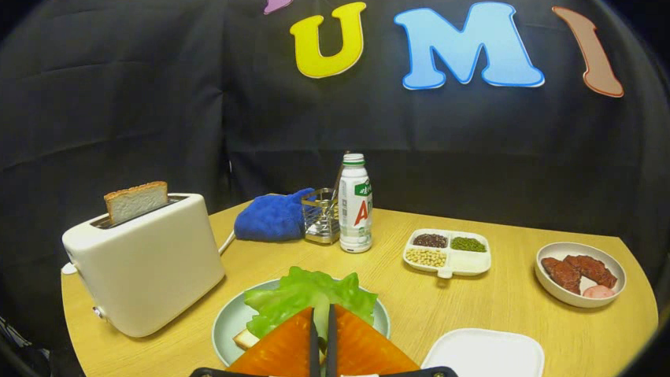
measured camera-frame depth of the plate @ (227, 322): 9.7 inches
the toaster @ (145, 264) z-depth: 9.1 inches
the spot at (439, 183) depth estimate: 23.6 inches
